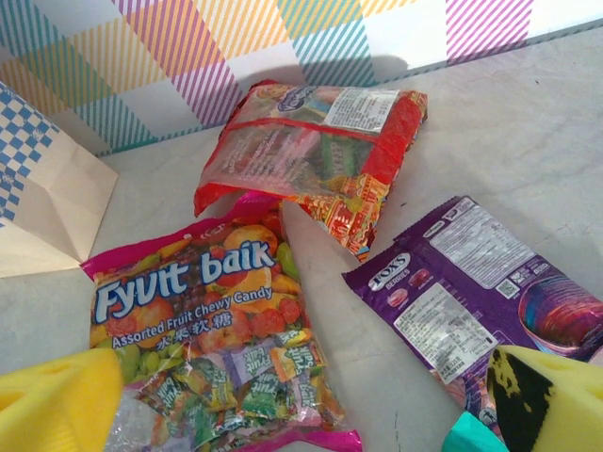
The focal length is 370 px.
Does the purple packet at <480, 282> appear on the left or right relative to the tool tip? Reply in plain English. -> To line up with the purple packet at <480, 282>, the gripper must shift right.
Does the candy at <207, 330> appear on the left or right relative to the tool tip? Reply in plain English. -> To line up with the candy at <207, 330>, the gripper must shift left.
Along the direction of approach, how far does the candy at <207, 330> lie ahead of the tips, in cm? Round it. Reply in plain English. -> Depth-wise, along the approach, the candy at <207, 330> lies in front of the fingers by 16 cm.
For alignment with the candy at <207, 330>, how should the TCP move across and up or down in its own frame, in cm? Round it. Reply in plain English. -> The sideways and vertical offset from the gripper's axis to the candy at <207, 330> is 7 cm left and 13 cm down.
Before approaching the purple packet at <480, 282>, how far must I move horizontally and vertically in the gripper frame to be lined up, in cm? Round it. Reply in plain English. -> The sideways and vertical offset from the gripper's axis to the purple packet at <480, 282> is 14 cm right and 9 cm down.
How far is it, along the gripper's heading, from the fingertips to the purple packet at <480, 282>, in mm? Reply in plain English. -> Along the gripper's pointing direction, the purple packet at <480, 282> lies ahead of the fingertips by 165 mm.
